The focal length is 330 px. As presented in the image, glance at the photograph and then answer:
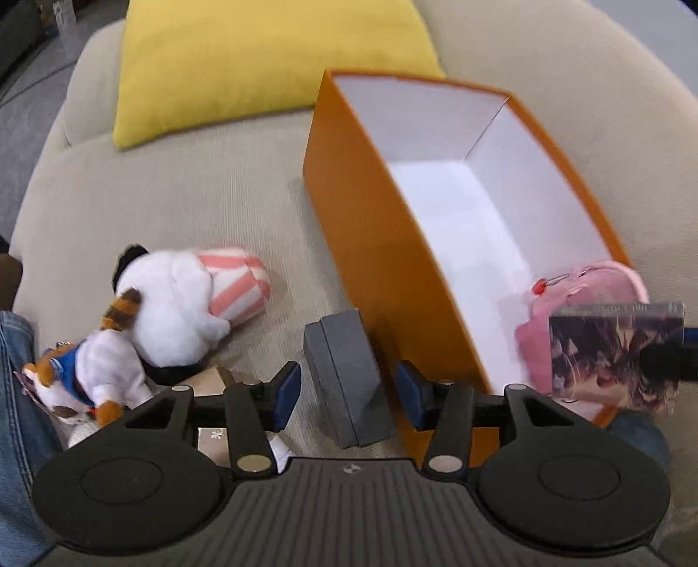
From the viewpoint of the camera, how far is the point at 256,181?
30.4 cm

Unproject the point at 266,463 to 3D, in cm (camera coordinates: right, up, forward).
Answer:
(-1.8, -3.7, 6.0)

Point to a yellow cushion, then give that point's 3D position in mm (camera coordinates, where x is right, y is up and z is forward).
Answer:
[262,65], at (-98, 252, 292)

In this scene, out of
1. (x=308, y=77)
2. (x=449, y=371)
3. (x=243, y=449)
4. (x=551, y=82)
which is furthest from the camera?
(x=308, y=77)

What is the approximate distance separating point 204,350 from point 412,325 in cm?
13.6

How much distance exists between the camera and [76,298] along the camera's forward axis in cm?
23.2

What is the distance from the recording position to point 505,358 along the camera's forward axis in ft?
0.88

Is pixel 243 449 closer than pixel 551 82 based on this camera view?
Yes

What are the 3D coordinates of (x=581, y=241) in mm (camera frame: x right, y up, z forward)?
(211, 45, 242)

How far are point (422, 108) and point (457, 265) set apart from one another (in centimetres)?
15.7

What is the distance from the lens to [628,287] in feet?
0.60

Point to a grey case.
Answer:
[345, 370]

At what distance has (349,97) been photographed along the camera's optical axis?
23.7 centimetres

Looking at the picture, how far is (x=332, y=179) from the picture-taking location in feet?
0.77

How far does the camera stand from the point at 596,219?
0.727 ft

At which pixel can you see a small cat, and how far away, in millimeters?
(87, 370), 140 millimeters

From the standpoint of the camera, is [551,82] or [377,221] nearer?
[377,221]

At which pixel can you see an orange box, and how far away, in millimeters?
(370, 227), 194 millimeters

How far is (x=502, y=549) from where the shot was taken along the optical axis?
3.4 cm

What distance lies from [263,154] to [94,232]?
204 mm

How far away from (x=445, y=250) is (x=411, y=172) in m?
0.10
